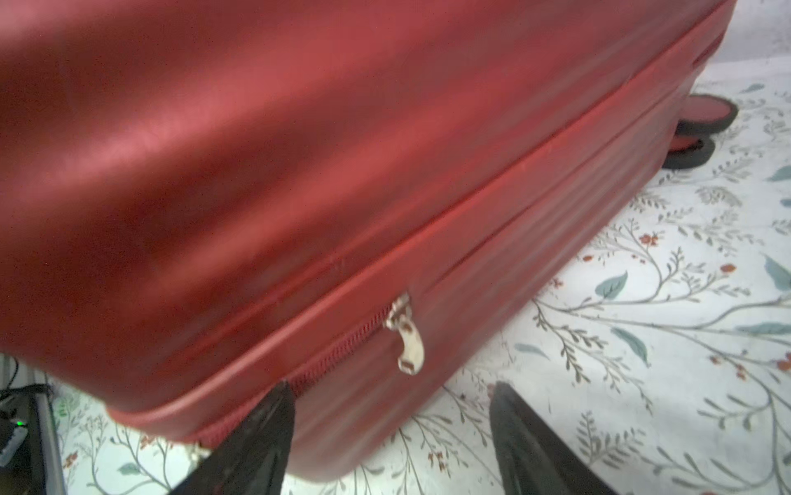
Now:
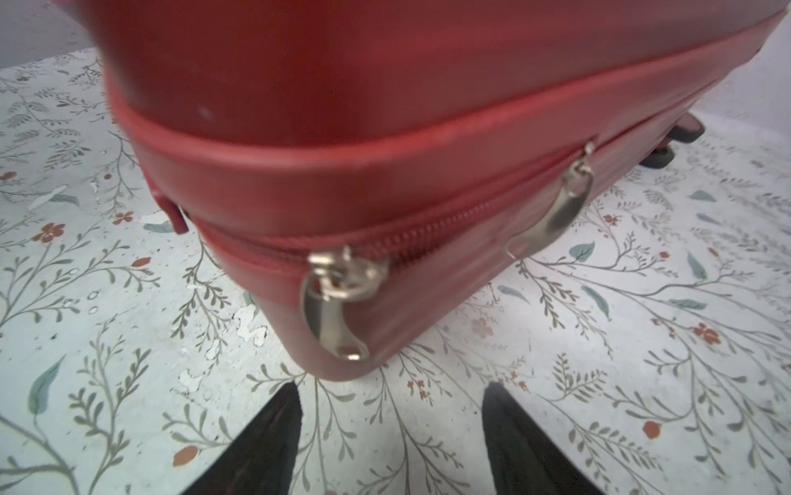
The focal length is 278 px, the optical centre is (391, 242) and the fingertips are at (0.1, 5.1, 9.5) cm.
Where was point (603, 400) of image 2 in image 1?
[640, 466]
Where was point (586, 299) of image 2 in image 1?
[616, 344]
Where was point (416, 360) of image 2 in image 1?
[435, 432]
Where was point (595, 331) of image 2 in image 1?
[629, 382]
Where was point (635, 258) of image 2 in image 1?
[683, 282]
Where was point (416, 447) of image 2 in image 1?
out of view
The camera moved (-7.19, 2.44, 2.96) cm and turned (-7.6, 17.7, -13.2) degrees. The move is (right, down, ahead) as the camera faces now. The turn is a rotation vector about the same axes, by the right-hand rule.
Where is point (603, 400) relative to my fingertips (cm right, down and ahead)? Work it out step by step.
Match in image 1: (640, 466)
Lens distortion: small
With the camera's turn undone = (640, 466) rotated by (7.6, -17.7, 13.2) degrees = (465, 412)
Parallax in x = 465 − 603 = -138 px
Pixels from centre = 465 − 391 = 74 px
Depth = (focal length × move right − pixels from centre × move ahead) ÷ parallax = (278 × (-7.19) − 74 × 2.96) ÷ (-138) = (-1998.82 − 219.04) ÷ (-138) = -2217.86 ÷ (-138) = 16.1 cm
Right of the camera ≈ 12.3 cm
Down from the camera ≈ 8.6 cm
Offset = (right, down, depth) − fingertips = (12.3, 8.6, 16.1) − (0.1, 5.1, 9.5) = (12.2, 3.5, 6.6) cm
Is that point where the fingertips would close? no
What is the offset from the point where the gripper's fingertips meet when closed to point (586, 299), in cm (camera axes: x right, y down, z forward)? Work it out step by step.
Match in image 1: (616, 344)
Lens distortion: small
With the camera's turn undone = (616, 344) rotated by (7.6, -17.7, 13.2) degrees = (475, 322)
Parallax in x = 475 − 586 = -111 px
Pixels from centre = 475 − 391 = 84 px
Depth = (focal length × move right − pixels from centre × move ahead) ÷ parallax = (278 × (-7.19) − 84 × 2.96) ÷ (-111) = (-1998.82 − 248.64) ÷ (-111) = -2247.46 ÷ (-111) = 20.2 cm
Right of the camera ≈ 14.2 cm
Down from the camera ≈ 3.9 cm
Offset = (right, down, depth) − fingertips = (14.2, 3.9, 20.2) − (0.1, 5.1, 9.5) = (14.1, -1.2, 10.7) cm
Is that point where the fingertips would close? no
